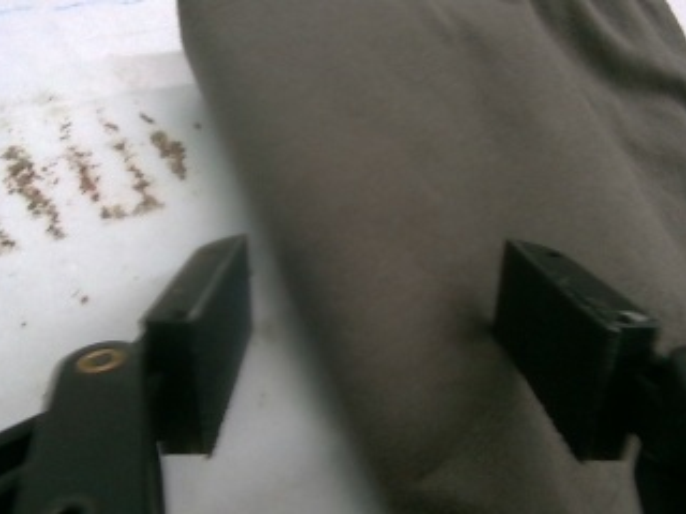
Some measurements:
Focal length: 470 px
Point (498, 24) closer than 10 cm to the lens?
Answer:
nope
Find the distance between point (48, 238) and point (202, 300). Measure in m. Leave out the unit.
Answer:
0.058
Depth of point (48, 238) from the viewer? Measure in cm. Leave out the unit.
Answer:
10.3
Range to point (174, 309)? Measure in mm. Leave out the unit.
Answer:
66
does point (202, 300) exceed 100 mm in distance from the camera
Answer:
nope
